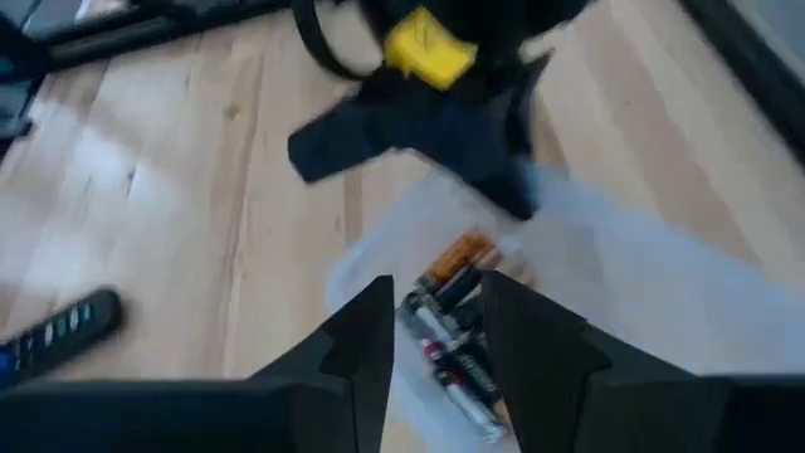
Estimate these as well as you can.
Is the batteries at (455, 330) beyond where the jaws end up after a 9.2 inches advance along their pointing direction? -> No.
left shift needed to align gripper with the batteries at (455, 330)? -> No.
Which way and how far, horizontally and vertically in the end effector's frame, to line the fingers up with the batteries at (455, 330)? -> Right: 0.8 inches and down: 3.1 inches.
